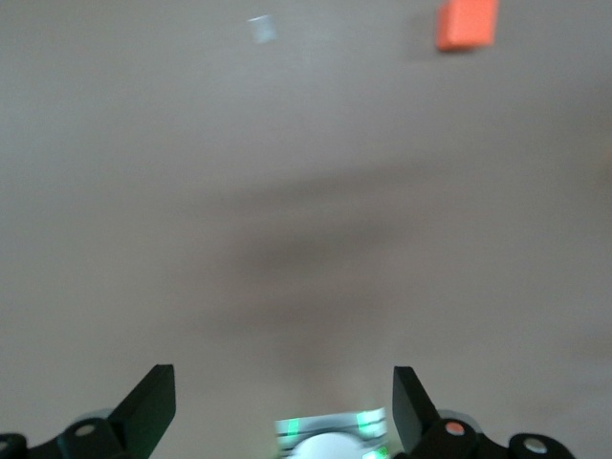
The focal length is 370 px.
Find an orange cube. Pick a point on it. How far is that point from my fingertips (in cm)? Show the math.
Where the fingertips would meet: pixel (285, 373), depth ≈ 16.4 cm
Orange cube: pixel (466, 25), depth ≈ 42.4 cm
Forward = object depth - fingertip depth = 42.4 - 16.4 = 26.0 cm
Right of the fingertips ≈ 19.2 cm
Down from the fingertips ≈ -30.3 cm
Straight-line distance = √(forward² + right² + down²) = √(26.0² + 19.2² + (-30.3)²) = 44.3 cm
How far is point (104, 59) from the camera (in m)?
0.47
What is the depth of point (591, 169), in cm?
53.5
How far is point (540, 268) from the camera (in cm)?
59.1
